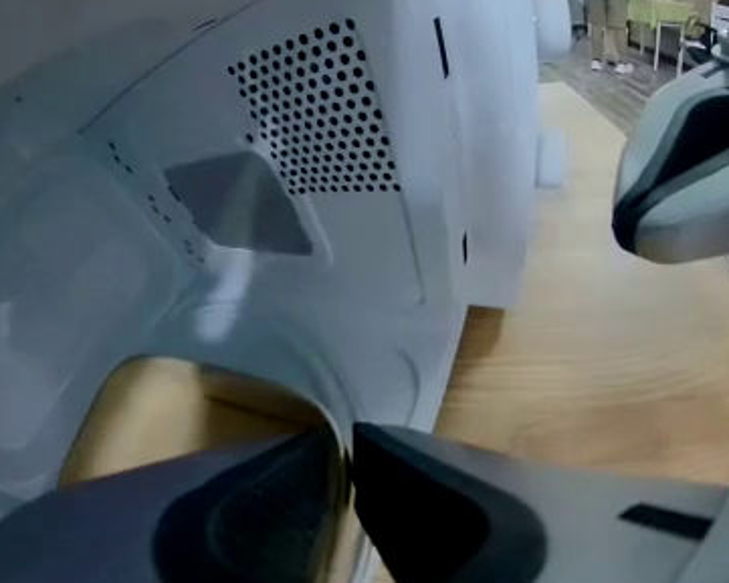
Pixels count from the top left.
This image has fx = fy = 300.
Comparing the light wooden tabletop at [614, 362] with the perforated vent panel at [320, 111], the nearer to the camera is the perforated vent panel.
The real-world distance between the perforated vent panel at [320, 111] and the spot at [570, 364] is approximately 21.3 centimeters.
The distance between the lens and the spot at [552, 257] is 24.1 centimeters.
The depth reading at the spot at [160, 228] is 22.7 centimeters.
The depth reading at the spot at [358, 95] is 8.8 centimeters.
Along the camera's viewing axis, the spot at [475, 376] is 19.9 centimeters out.
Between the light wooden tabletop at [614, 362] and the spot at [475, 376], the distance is 9.9 centimeters.
